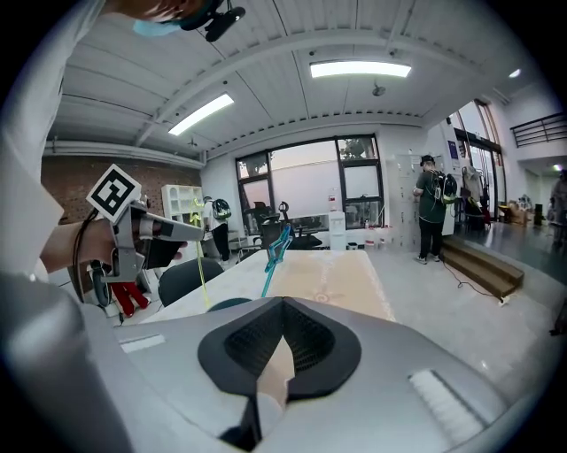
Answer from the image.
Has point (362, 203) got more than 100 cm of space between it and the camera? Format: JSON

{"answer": true}

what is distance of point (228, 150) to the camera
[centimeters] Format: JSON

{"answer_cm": 297.2}

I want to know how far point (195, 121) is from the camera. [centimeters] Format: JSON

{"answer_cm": 147.0}

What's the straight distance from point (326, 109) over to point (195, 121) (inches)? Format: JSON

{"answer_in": 92.1}

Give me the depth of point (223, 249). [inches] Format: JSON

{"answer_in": 116.3}

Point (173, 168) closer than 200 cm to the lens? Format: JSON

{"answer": false}

